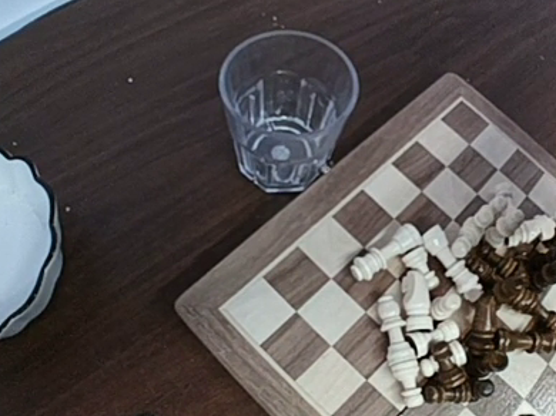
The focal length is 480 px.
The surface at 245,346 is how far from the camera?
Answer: 27.7 centimetres.
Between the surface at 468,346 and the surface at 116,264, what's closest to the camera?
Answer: The surface at 468,346.
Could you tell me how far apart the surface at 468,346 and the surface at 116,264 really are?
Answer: 23.7 centimetres.
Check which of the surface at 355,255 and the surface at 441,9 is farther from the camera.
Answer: The surface at 441,9.
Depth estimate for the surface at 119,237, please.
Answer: 32.8 centimetres.
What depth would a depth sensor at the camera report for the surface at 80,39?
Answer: 40.6 centimetres.
